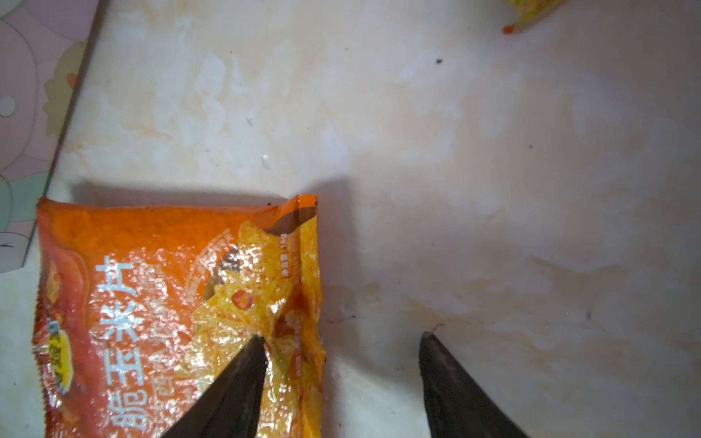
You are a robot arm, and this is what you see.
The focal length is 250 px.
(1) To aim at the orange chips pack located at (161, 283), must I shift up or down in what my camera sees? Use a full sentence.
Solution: In this camera frame, the fingers aim at the orange chips pack located at (161, 283) once they move up.
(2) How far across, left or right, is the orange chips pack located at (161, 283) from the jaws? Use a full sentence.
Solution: The left/right displacement of the orange chips pack located at (161, 283) relative to the tool tip is 7.4 centimeters left.
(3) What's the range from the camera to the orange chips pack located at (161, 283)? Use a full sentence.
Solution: In camera coordinates, the orange chips pack located at (161, 283) has a depth of 10.0 centimeters.
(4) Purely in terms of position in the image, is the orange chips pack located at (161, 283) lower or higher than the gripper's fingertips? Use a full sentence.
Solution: In the image, the orange chips pack located at (161, 283) appears higher than the gripper's fingertips.
